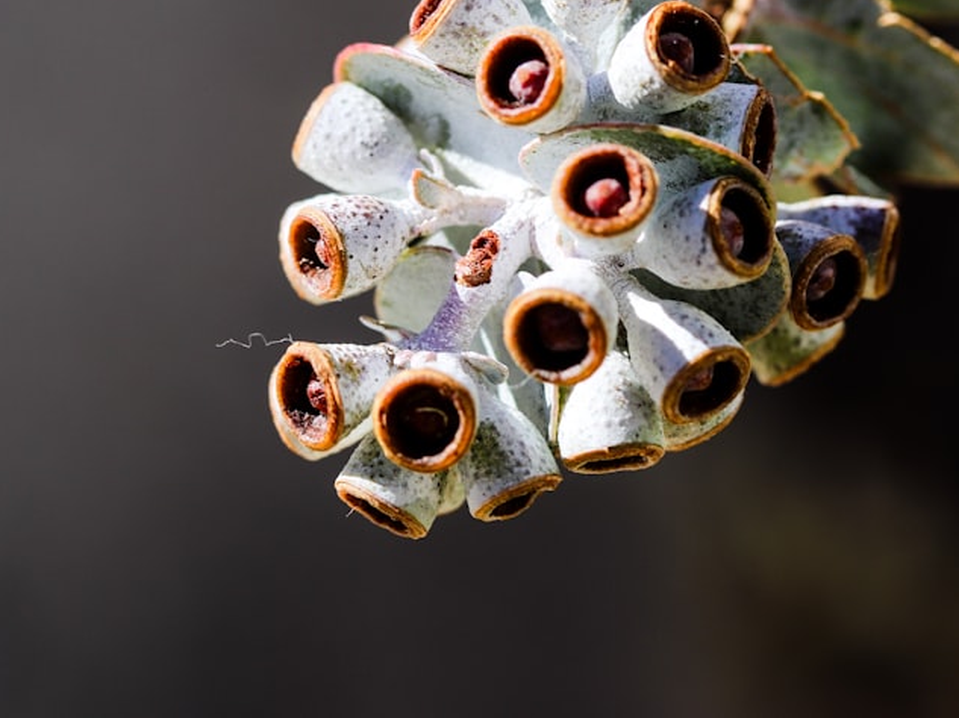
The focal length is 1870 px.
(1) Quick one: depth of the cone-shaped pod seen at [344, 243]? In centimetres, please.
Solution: 11.9 cm
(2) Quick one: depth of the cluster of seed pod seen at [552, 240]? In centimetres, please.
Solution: 12.1 cm
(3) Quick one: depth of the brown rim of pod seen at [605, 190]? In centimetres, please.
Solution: 11.2 cm
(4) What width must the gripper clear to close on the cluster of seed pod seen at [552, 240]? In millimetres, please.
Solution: 38 mm
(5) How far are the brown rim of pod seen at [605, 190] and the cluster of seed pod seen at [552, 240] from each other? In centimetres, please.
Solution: 1.0 cm
